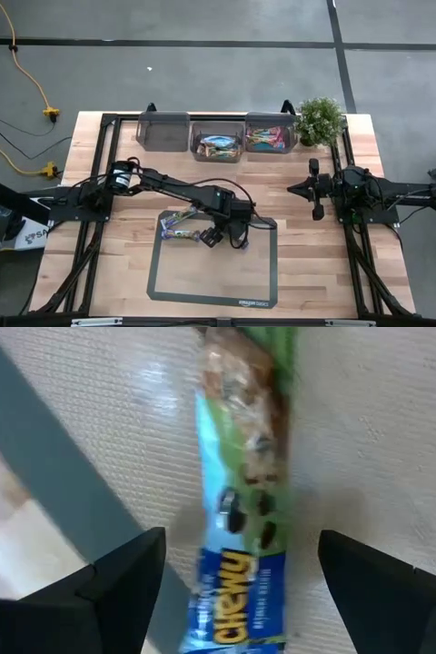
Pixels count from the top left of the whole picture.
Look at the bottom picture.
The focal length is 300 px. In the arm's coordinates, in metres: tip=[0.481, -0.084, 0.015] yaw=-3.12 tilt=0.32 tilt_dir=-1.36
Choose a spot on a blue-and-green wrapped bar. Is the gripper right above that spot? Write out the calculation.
Blue-and-green wrapped bar: at (243, 509)
Going straight down, the gripper lands at: (249, 544)
Error right in the picture ≈ -0.002 m
Error up in the picture ≈ 0.014 m
Picture right, in the arm's axes = (cos(yaw), sin(yaw)) = (cos(-3.12), sin(-3.12)) = (-1.000, -0.022)
Picture up, in the arm's axes = (-sin(yaw), cos(yaw)) = (0.022, -1.000)
Move = error right × picture right + error up × picture up = -0.002 × (-1.000, -0.022) + 0.014 × (0.022, -1.000) = (0.002, -0.014) m
New position = tip + move = (0.481, -0.084) + (0.002, -0.014) = (0.483, -0.098) m
Distance to move = √(0.002² + (-0.014)²) = 0.014 m
Lined up (within 0.02 m)? 0.014 < 0.02, so yes
